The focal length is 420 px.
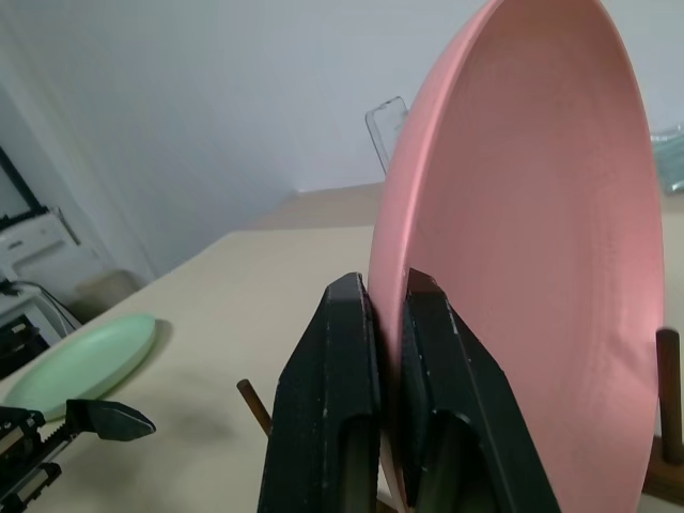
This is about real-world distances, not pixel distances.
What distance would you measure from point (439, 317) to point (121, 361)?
0.597 m

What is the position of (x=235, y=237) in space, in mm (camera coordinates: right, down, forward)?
(-213, -39, 887)

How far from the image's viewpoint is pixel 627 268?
0.194m

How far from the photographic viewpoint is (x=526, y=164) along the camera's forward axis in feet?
0.506

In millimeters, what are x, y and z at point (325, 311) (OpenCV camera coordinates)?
(-2, 9, 73)

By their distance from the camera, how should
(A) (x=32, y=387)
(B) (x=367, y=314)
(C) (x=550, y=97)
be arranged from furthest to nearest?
1. (A) (x=32, y=387)
2. (C) (x=550, y=97)
3. (B) (x=367, y=314)

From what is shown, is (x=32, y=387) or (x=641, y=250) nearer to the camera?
(x=641, y=250)

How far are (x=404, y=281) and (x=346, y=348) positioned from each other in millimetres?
16

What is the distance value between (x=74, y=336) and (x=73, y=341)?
1.90 inches

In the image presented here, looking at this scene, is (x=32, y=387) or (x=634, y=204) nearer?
(x=634, y=204)

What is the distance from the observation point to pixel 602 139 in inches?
7.02

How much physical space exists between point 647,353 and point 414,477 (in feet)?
0.579

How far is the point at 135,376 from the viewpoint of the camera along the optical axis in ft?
1.690

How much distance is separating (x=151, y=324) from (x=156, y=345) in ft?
0.181

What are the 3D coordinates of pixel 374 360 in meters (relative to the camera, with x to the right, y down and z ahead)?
(0.006, 0.016, 0.064)

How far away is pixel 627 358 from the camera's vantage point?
18.7cm

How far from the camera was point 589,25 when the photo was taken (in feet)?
0.463

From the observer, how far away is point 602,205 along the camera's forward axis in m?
0.188

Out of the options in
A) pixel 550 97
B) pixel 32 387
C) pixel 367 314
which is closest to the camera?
pixel 367 314

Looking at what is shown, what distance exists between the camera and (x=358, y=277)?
0.270 feet

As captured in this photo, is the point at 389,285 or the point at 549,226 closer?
the point at 389,285

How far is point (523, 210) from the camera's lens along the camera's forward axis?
155 millimetres

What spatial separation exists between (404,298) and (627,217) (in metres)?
0.173
